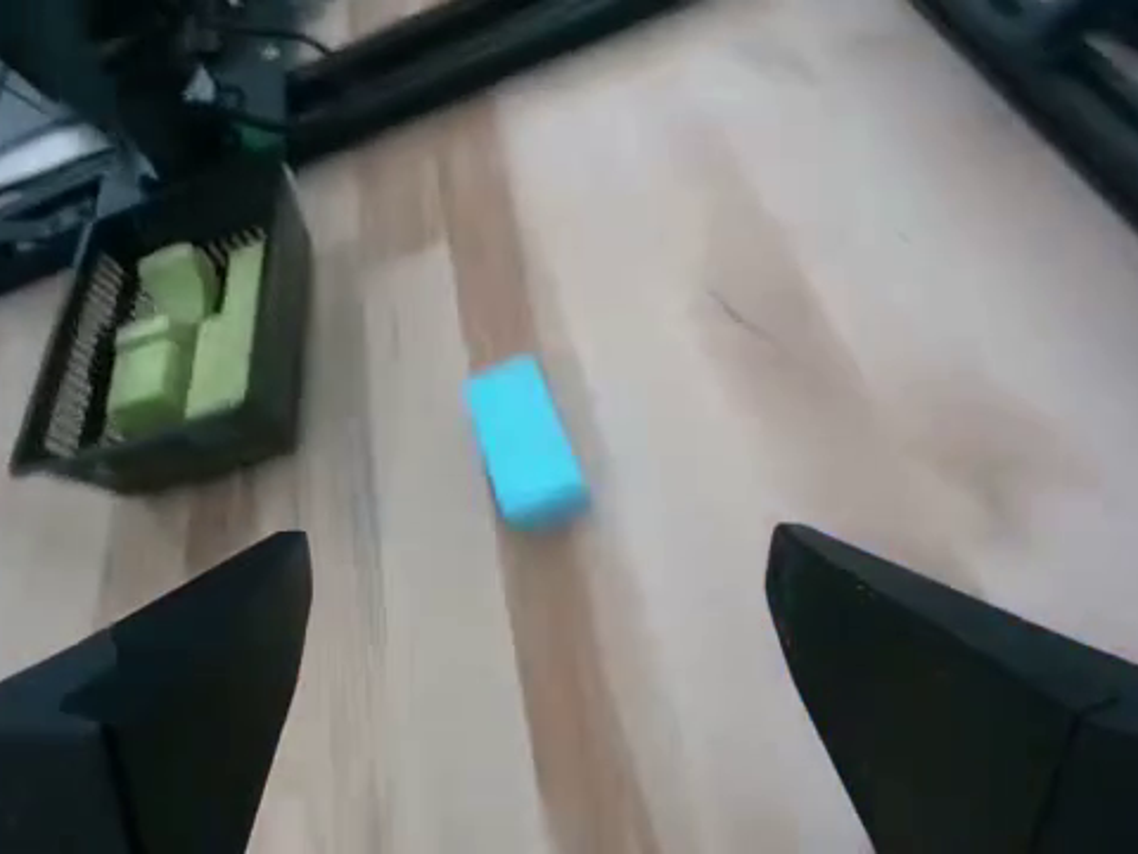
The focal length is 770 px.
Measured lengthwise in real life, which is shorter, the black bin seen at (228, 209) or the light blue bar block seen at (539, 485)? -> the light blue bar block
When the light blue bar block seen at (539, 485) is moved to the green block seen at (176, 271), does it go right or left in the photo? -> left
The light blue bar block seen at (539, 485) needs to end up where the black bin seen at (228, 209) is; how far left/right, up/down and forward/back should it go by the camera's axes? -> left 14.5cm / up 13.1cm / forward 13.2cm
